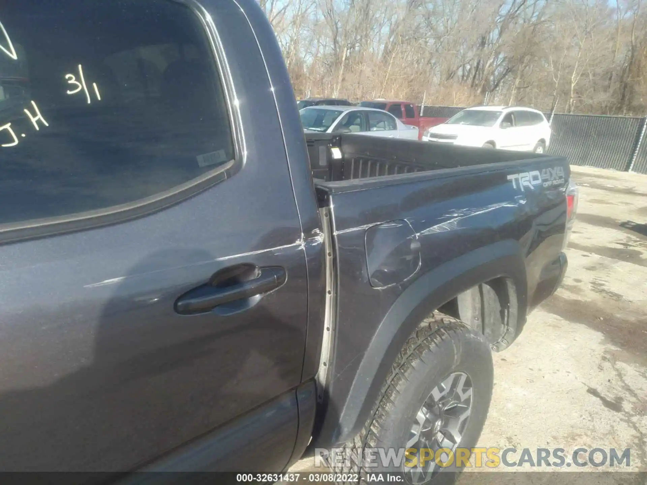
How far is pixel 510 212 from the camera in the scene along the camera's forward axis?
220cm

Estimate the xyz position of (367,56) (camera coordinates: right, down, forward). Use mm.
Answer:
(2840, -11931, 29047)

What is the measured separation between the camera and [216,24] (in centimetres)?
131

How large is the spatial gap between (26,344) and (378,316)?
105 cm

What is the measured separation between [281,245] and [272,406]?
20.7 inches

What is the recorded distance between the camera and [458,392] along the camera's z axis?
2152 millimetres

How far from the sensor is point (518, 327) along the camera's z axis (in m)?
2.50

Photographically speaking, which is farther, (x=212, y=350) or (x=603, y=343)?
(x=603, y=343)

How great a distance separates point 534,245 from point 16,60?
2370mm

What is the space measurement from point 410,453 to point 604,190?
10.9m

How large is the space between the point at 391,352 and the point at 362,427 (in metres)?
0.30

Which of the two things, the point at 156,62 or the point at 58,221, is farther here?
the point at 156,62

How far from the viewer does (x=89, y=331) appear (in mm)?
1040

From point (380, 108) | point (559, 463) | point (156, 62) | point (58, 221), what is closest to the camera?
point (58, 221)

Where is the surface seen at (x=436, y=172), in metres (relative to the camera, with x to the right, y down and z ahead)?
(0.49, -0.31, 1.99)

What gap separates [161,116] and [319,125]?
9.36 metres

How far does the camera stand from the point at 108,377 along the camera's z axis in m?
1.08

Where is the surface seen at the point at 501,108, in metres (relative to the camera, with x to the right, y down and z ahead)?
(5.11, -3.86, 13.02)

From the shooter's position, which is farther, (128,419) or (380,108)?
(380,108)

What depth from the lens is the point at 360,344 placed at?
1.59 metres

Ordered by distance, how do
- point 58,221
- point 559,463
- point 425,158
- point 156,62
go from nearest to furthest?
point 58,221
point 156,62
point 559,463
point 425,158

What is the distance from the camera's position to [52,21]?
3.63 feet

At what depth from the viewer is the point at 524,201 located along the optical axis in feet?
7.55
